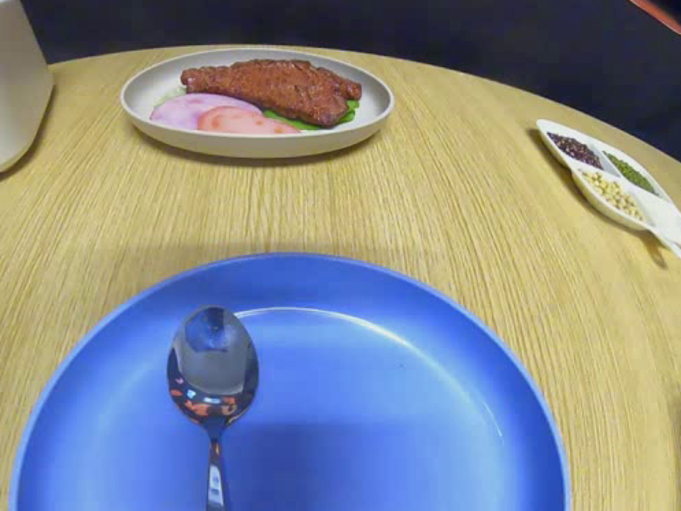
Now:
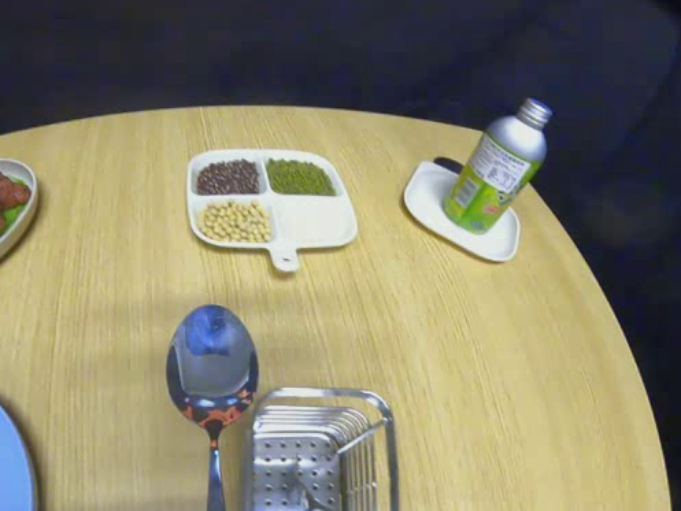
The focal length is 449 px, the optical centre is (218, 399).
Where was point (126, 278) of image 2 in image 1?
[534, 215]
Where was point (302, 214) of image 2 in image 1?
[655, 208]
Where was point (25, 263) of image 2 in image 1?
[389, 161]
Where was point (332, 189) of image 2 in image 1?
[657, 193]
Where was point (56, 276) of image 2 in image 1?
[445, 186]
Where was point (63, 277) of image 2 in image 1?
[456, 190]
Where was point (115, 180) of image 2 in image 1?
[455, 112]
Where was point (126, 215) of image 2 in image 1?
[493, 150]
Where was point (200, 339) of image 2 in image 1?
moved
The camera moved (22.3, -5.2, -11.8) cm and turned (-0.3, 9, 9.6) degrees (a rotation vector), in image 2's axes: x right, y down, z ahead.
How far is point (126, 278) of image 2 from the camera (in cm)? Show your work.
In image 1: (534, 215)
Lens distortion: too large to triangulate
Depth by eye ≈ 36.2 cm
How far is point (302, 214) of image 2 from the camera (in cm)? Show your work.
In image 1: (655, 208)
Lens distortion: too large to triangulate
Depth by eye ≈ 37.2 cm
